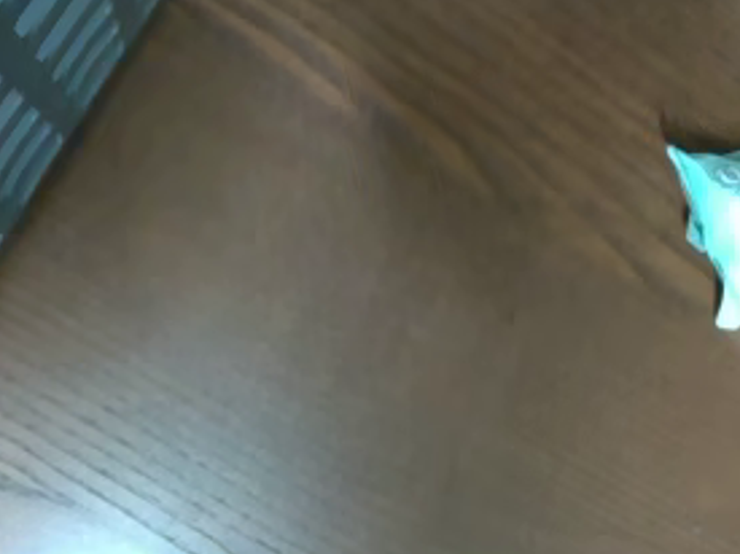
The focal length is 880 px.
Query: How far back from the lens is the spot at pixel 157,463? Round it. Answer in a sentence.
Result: That's 0.35 m.
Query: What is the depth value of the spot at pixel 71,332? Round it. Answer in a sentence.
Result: The spot at pixel 71,332 sits about 0.35 m away.
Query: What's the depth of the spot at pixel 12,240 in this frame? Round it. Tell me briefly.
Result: Somewhere near 0.35 m.
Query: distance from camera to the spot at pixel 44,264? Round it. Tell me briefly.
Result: Approximately 0.35 m.
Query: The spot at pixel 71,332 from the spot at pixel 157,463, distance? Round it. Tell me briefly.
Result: 0.06 m or so.
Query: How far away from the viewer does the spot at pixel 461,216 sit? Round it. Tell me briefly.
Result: Roughly 0.36 m from the viewpoint.
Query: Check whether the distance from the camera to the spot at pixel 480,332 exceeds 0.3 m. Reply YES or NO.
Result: YES
